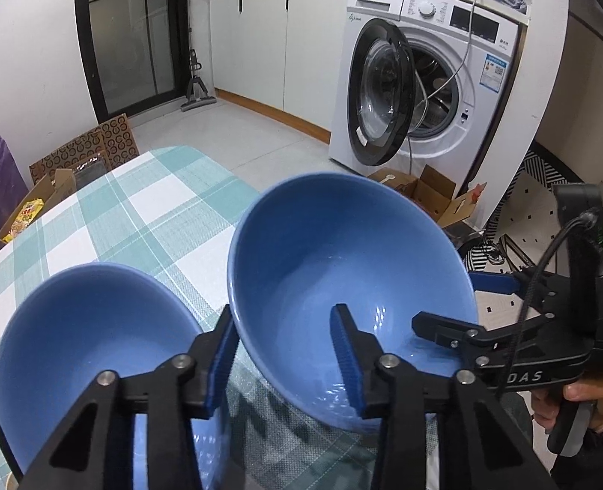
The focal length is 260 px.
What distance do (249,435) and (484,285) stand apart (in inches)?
9.36

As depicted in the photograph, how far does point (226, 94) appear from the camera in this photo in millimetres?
1624

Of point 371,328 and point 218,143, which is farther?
point 218,143

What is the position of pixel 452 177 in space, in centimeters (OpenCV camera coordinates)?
(55.0, -24.0, 81.9)

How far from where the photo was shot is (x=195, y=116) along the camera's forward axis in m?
1.491

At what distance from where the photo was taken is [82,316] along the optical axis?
0.129 metres

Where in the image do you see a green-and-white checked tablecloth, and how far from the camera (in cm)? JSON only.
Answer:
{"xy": [151, 211], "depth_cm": 28.8}

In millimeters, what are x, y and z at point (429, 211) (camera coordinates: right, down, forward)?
(504, -129, 939)

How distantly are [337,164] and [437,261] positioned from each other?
1.079m

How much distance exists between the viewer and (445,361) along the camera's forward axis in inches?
5.56

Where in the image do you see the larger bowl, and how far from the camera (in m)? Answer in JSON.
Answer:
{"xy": [348, 267], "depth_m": 0.205}

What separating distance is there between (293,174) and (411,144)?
51.2 cm

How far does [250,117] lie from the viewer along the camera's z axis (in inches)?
58.53

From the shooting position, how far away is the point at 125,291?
13.0cm

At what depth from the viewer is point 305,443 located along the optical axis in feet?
0.496

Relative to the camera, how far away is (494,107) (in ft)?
1.850

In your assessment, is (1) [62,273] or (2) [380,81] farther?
(2) [380,81]

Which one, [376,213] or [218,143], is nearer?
[376,213]

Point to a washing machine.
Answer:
(425,87)

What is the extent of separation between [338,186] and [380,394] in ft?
0.475
